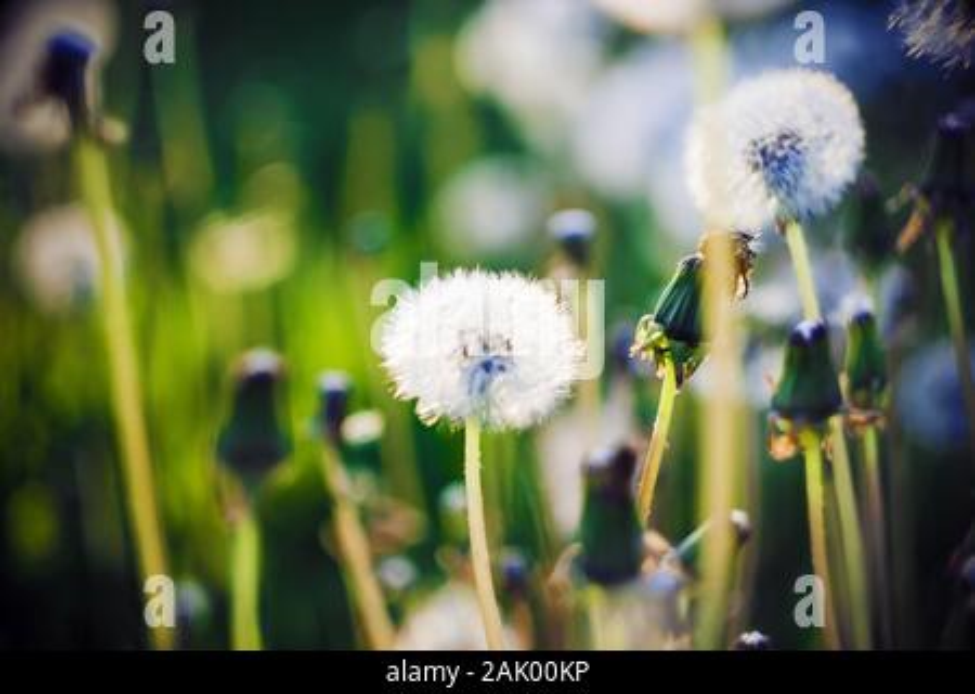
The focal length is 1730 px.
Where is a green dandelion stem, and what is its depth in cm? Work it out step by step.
Position in the image: (122, 369)
Edge pixels: (83, 135), (165, 647)
Size in pixels = sqrt((165 - 83)^2 + (647 - 135)^2) = 519 px
Real size ≈ 12.4 cm
Depth = focal length * real size / size in pixels = 1730 * 12.4 / 519 = 41.3 cm
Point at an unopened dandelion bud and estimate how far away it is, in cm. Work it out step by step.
Position in the image: (254, 417)
Edge pixels: (248, 484), (263, 350)
Size in pixels = sqrt((263 - 248)^2 + (484 - 350)^2) = 135 px
Real size ≈ 2.9 cm
Depth = focal length * real size / size in pixels = 1730 * 2.9 / 135 = 37.2 cm
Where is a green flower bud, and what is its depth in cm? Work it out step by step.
Position in the image: (609, 519)
Edge pixels: (609, 450), (609, 584)
Size in pixels = 584 - 450 = 134 px
Real size ≈ 2.8 cm
Depth = focal length * real size / size in pixels = 1730 * 2.8 / 134 = 36.1 cm
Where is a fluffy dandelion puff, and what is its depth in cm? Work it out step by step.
Position in the image: (482, 350)
Edge pixels: (382, 339), (579, 358)
Size in pixels = sqrt((579 - 382)^2 + (358 - 339)^2) = 198 px
Real size ≈ 4.2 cm
Depth = focal length * real size / size in pixels = 1730 * 4.2 / 198 = 36.7 cm
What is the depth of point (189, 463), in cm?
42.4
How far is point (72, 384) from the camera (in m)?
0.423
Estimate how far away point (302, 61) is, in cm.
41.6
